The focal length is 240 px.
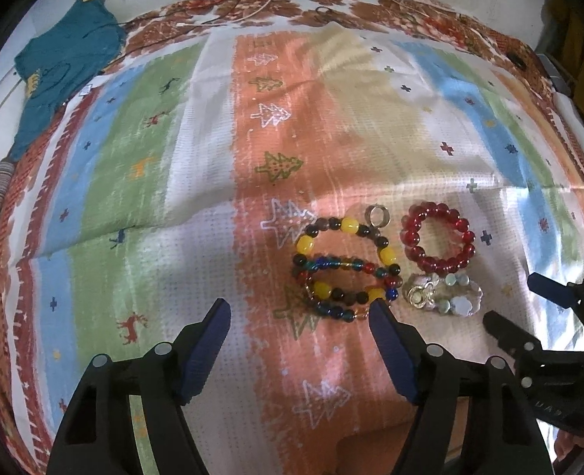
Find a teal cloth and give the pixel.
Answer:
(63, 64)

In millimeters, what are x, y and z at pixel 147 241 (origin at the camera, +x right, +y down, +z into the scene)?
(-116, 3, 166)

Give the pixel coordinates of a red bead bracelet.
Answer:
(437, 237)

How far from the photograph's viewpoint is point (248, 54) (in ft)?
0.925

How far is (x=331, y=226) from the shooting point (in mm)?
182

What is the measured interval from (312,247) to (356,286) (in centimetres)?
4.4

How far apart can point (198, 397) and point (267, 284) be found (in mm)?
98

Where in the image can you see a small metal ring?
[377, 216]

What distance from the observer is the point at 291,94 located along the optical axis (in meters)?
0.244

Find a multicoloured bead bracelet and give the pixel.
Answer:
(343, 266)

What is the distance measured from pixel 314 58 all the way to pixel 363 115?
0.145 metres

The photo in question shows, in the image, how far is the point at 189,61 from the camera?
0.939ft

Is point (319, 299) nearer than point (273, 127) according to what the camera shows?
Yes

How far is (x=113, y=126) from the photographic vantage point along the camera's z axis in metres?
0.238

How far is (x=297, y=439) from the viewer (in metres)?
0.120

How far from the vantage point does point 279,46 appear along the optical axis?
0.293 meters

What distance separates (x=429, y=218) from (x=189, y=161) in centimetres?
22.8

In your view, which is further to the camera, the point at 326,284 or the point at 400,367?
the point at 326,284

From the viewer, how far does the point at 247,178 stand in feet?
0.662

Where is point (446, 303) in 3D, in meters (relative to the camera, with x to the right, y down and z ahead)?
(0.124, 0.053, 0.158)

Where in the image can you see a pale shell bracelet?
(446, 299)

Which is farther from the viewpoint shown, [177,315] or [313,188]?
[313,188]
